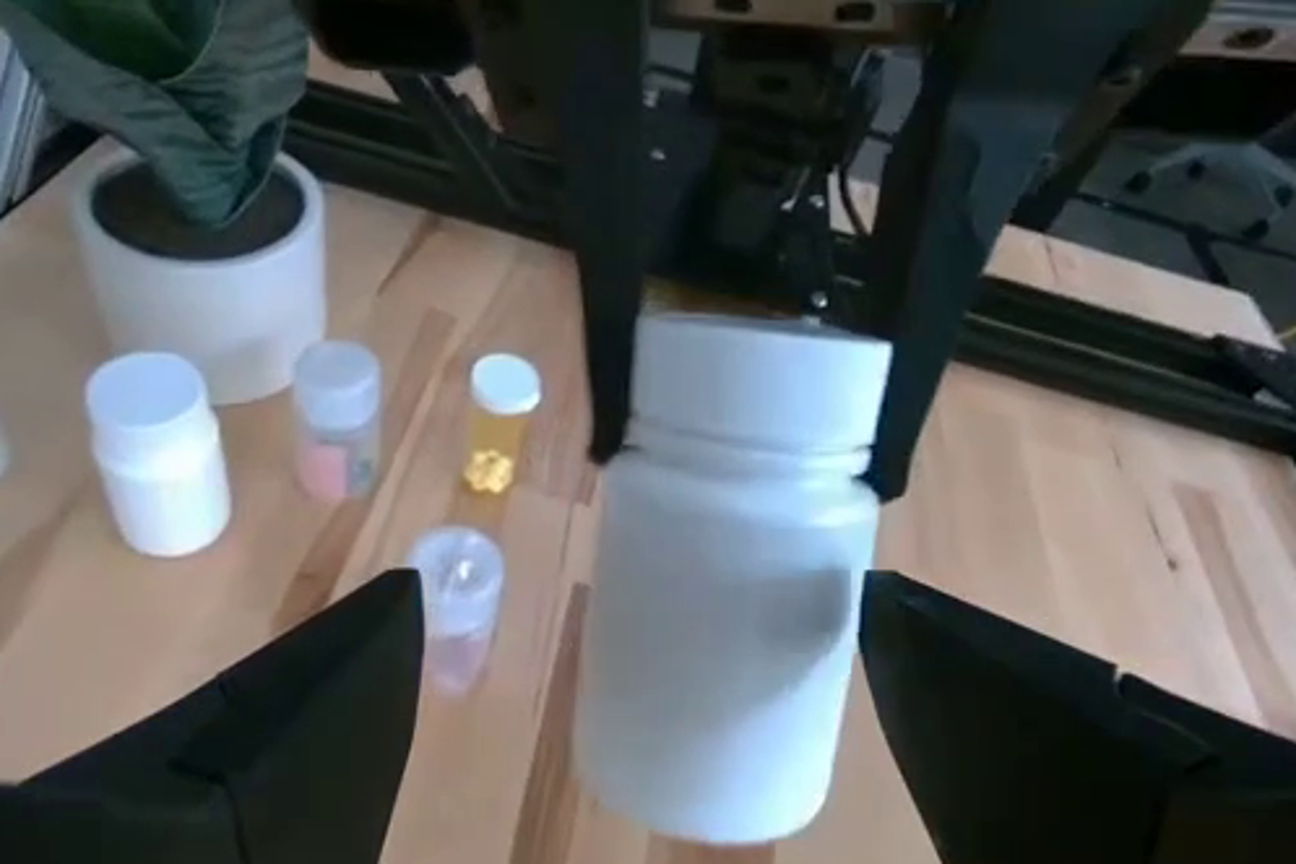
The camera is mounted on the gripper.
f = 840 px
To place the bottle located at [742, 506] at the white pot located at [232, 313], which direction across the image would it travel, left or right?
left
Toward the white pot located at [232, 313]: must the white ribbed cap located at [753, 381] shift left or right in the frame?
left
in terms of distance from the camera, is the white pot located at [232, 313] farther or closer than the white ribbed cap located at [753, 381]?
farther
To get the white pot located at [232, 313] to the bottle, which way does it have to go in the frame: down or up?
down
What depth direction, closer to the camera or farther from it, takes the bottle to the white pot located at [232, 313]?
farther
